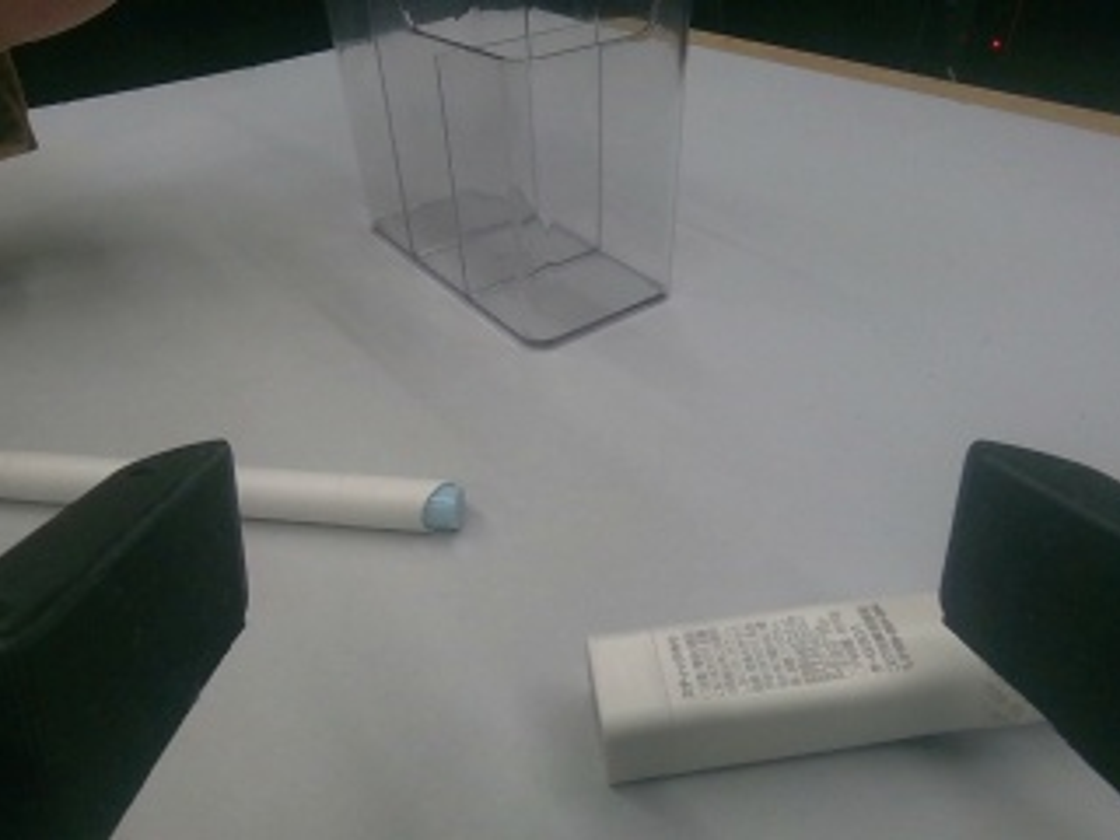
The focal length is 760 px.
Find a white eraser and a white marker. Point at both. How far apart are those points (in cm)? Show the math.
White eraser: at (799, 684), depth ≈ 12.4 cm
White marker: at (316, 498), depth ≈ 18.3 cm
Difference in the image plane ≈ 9.7 cm
Depth difference = 18.3 − 12.4 = 5.9 cm
Total distance = √(difference in the image plane² + depth difference²) = √(9.7² + 5.9²) = 11.4 cm
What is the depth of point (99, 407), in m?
0.233
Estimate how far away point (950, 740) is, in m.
0.136
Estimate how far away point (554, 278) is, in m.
0.233
